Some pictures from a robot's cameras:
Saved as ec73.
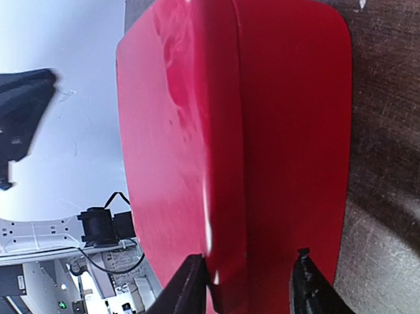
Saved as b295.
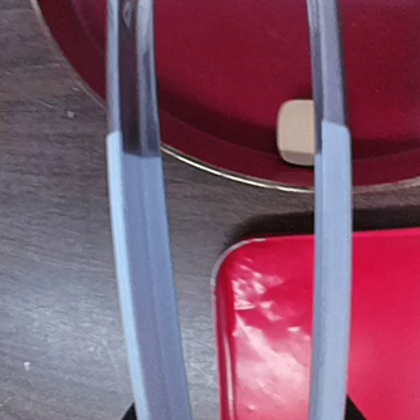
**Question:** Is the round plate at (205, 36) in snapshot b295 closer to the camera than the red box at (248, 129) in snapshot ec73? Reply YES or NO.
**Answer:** NO

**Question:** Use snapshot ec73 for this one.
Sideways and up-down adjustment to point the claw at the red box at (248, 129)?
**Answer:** 0 millimeters left, then 54 millimeters up

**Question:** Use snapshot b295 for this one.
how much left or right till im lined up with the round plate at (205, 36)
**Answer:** 16 millimeters left

